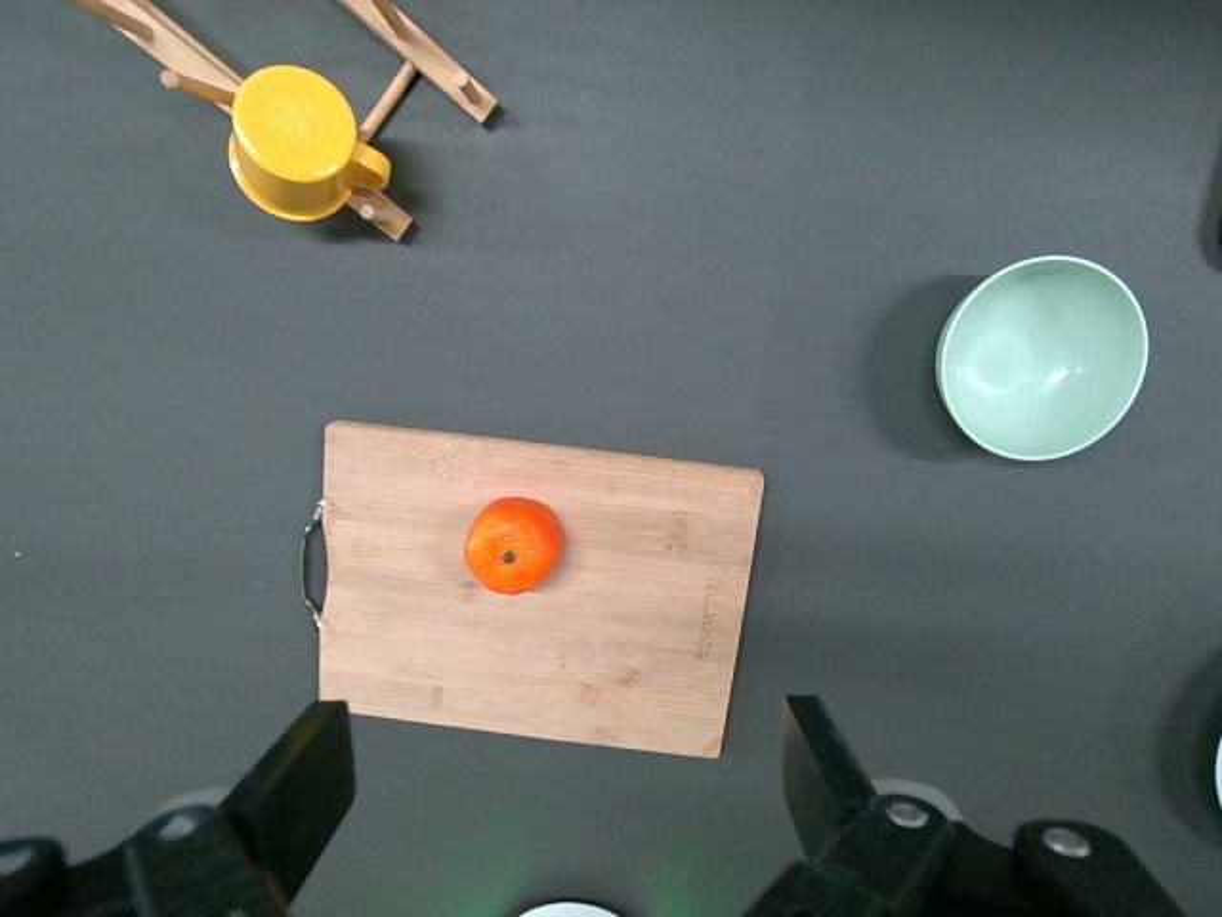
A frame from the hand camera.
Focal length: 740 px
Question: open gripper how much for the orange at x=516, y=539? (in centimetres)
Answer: My estimate is 6.3 cm.

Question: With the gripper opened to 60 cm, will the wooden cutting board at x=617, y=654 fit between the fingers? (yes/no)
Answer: Yes

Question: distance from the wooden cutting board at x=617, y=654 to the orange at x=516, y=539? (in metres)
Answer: Estimated: 0.139 m.

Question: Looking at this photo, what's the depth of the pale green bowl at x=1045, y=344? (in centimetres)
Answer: I'd say 52.7 cm.

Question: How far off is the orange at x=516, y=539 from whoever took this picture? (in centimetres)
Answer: It's 50.9 cm away.

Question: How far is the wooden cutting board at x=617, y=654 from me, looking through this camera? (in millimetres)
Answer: Depth: 580 mm.

